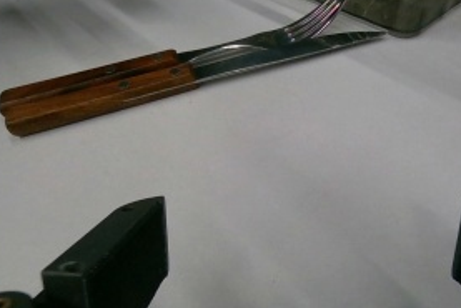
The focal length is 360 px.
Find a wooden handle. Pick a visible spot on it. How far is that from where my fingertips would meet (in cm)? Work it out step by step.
Where the fingertips would meet: pixel (302, 209), depth ≈ 11.2 cm
Wooden handle: pixel (60, 100), depth ≈ 18.6 cm
Forward = object depth - fingertip depth = 18.6 - 11.2 = 7.4 cm
Right of the fingertips ≈ -11.9 cm
Down from the fingertips ≈ -5.2 cm
Distance = √(forward² + right² + down²) = √(7.4² + (-11.9)² + (-5.2)²) = 14.9 cm
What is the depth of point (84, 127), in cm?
18.5
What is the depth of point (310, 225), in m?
0.133
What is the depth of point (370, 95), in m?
0.174
